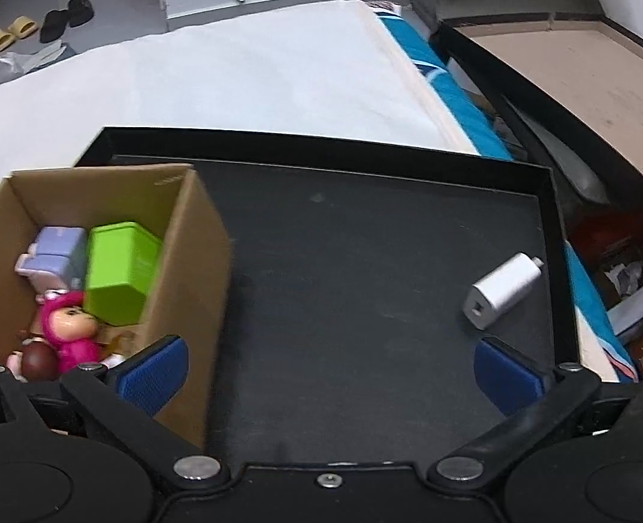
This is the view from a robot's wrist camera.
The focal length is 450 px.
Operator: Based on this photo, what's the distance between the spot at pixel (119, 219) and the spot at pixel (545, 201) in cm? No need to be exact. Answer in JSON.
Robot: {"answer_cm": 32}
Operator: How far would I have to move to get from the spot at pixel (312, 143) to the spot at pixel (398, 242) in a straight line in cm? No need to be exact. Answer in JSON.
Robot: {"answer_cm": 11}
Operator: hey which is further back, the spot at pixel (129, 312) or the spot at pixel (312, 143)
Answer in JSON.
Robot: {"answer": "spot at pixel (312, 143)"}
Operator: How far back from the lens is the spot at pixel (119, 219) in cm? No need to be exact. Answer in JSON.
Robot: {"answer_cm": 28}
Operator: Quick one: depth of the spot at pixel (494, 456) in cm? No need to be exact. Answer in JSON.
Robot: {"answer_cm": 6}
